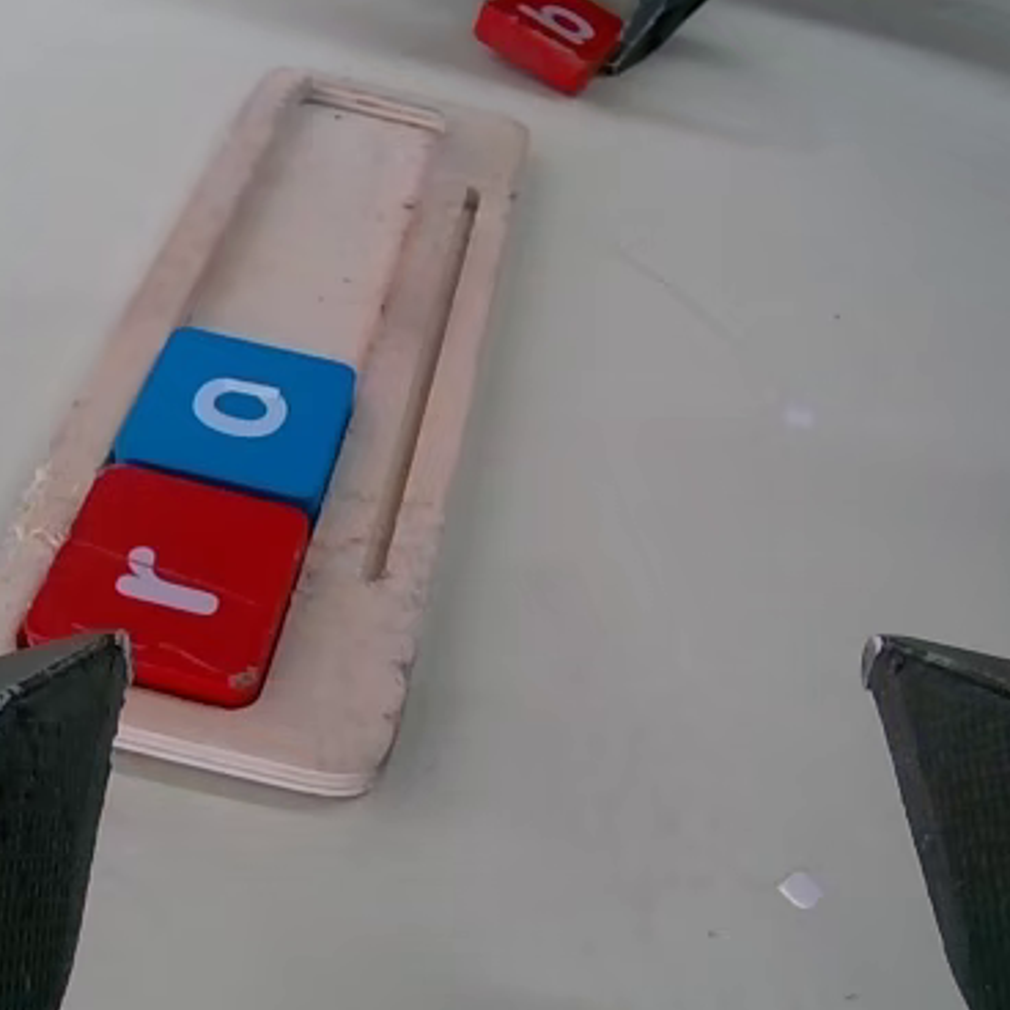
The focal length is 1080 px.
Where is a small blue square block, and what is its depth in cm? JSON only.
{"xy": [231, 413], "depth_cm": 16.4}
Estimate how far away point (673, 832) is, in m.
0.14
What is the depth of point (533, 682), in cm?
15.6
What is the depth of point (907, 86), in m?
0.29
